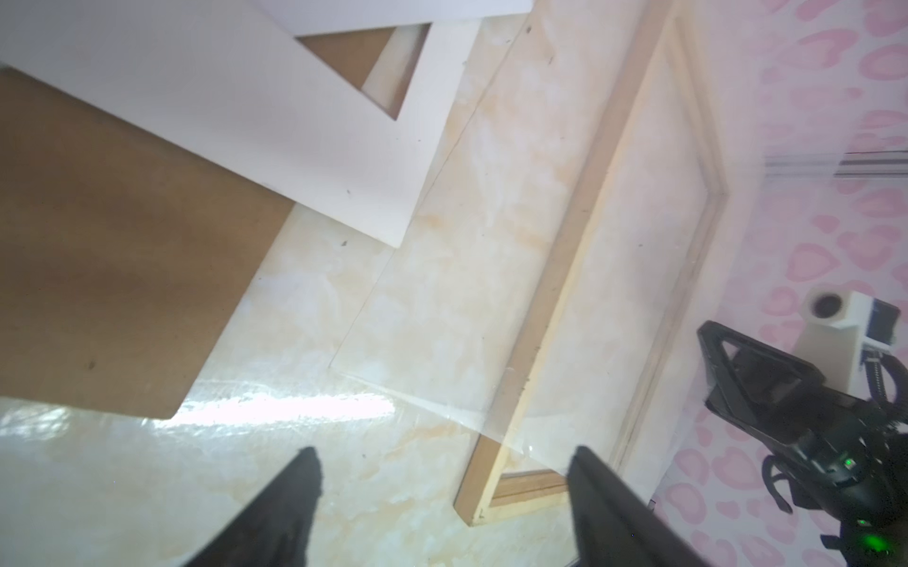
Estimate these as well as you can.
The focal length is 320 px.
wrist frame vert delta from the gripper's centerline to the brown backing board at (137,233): 5.4 centimetres up
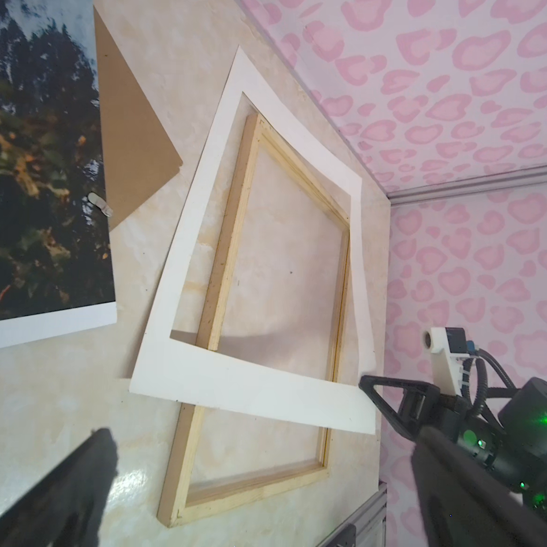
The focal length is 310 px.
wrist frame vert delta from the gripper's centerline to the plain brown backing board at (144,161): 3.6 centimetres up
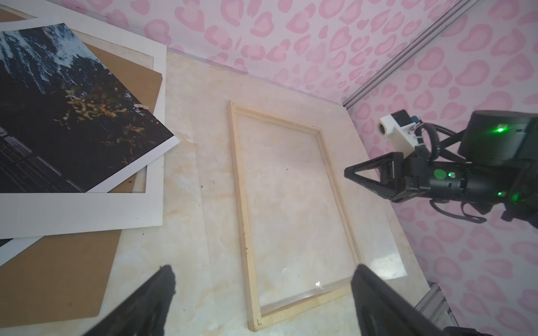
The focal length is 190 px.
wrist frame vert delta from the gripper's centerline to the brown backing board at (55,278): 11.6 centimetres down
